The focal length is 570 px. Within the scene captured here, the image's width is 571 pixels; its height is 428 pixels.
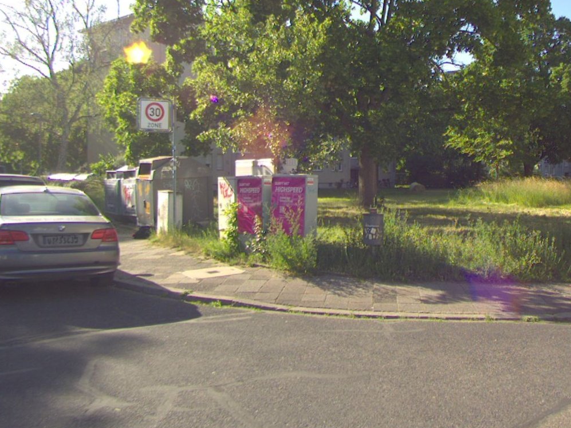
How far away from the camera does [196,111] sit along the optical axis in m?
15.2

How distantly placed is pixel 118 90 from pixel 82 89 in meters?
18.7

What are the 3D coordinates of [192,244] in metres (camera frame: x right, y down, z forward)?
(-1.74, 0.55, 11.07)

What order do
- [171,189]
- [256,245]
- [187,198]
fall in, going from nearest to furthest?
[256,245]
[171,189]
[187,198]

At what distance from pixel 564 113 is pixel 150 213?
129 feet

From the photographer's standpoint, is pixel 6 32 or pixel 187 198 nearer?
pixel 187 198

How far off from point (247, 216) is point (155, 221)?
3.59 meters

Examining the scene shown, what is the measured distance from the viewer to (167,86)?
68.8 feet

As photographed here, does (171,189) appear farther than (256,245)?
Yes

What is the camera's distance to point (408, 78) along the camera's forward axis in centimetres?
1324

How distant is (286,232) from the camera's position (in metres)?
9.23

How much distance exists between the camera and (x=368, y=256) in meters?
8.54

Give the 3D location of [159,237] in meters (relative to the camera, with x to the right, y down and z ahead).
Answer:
(-2.75, 0.48, 12.81)

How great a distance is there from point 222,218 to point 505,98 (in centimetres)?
997

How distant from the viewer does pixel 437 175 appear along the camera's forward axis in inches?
2446

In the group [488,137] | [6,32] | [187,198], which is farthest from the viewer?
[6,32]

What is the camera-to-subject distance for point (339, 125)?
17331 millimetres

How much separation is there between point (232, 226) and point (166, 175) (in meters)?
4.44

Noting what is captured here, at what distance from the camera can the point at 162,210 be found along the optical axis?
13.1m

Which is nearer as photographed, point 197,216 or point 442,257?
point 442,257

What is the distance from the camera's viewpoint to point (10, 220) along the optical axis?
23.4ft

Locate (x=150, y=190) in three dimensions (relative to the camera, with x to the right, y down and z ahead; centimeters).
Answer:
(-325, -56, 1413)

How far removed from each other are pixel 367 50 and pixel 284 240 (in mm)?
8324
